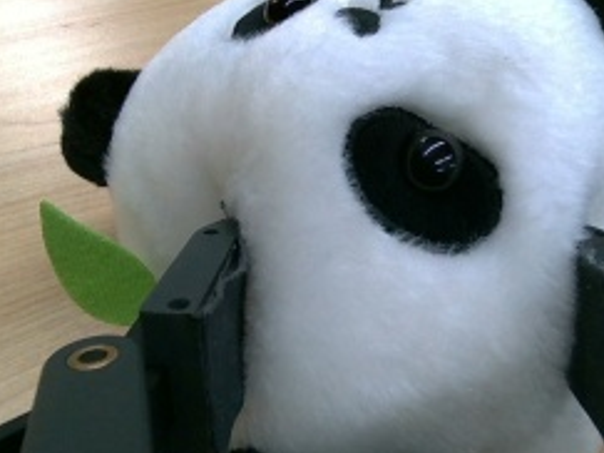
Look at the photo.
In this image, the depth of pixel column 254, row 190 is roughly 9 cm.
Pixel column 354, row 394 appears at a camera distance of 9 cm.
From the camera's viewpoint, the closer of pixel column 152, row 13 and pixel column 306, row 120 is pixel column 306, row 120.
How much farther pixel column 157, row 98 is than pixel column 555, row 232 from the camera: 3 cm.
